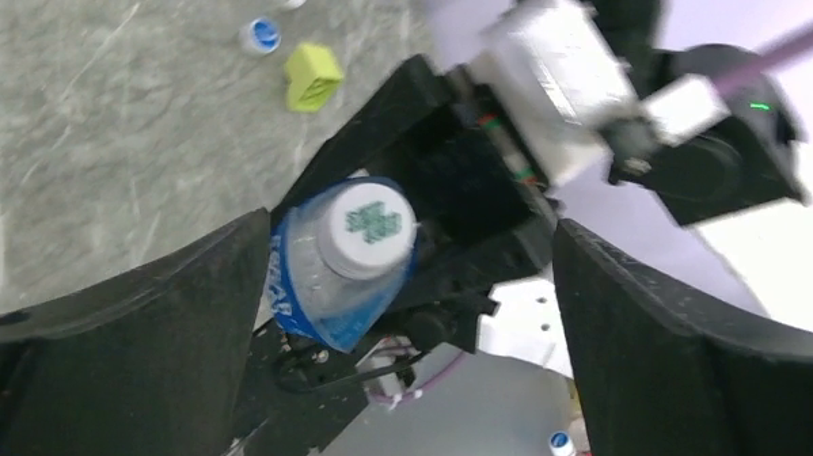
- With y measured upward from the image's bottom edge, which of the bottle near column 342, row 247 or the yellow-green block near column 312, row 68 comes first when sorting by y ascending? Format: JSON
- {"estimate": "the bottle"}
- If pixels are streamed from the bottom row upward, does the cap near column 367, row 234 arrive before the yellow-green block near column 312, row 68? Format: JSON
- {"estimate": "yes"}
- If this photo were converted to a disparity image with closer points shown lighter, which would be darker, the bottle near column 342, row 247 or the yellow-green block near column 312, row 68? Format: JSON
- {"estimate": "the yellow-green block"}
